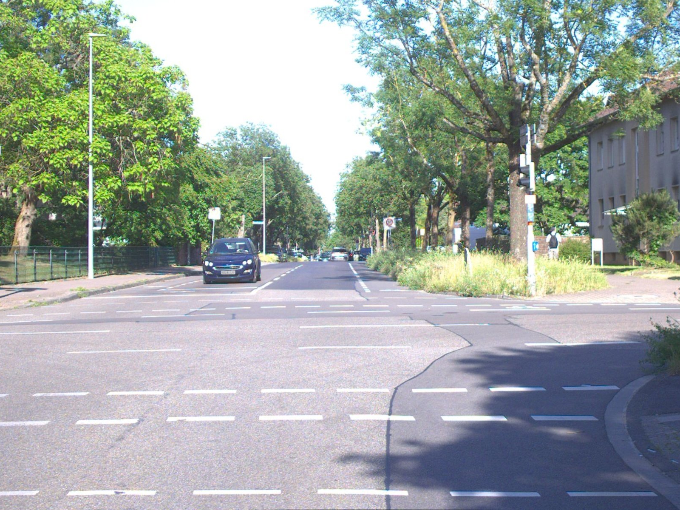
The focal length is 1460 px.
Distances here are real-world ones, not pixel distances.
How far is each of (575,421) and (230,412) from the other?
2.79m

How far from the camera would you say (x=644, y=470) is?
30.2 feet

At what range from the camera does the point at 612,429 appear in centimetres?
1101

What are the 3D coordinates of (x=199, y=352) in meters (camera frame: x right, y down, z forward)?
(-1.74, 1.21, 18.07)

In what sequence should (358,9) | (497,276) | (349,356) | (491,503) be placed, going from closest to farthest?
(491,503) < (349,356) < (497,276) < (358,9)

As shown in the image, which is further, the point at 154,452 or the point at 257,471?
the point at 154,452

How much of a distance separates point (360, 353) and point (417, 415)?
6022mm

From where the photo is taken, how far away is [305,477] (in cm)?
894

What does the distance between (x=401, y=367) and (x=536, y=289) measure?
1774cm

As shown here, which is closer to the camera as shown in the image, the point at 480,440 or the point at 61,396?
the point at 480,440

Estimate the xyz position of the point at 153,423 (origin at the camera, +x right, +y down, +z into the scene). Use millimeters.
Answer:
(-1442, 1293, 11294)

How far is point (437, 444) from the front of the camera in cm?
1041

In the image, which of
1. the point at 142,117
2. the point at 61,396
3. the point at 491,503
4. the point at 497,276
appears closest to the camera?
the point at 491,503

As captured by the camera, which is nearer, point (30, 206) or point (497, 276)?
point (497, 276)

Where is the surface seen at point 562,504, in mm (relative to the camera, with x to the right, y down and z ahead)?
(1236, 1375, 8068)

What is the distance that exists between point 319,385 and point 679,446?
4708 mm

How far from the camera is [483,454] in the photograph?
385 inches

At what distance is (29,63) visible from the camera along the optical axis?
168 feet

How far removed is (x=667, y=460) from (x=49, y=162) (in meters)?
48.5

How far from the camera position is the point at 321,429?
10.7 m

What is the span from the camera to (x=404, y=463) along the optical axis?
939 cm

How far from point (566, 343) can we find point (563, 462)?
9.67 metres

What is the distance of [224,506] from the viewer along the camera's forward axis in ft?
25.9
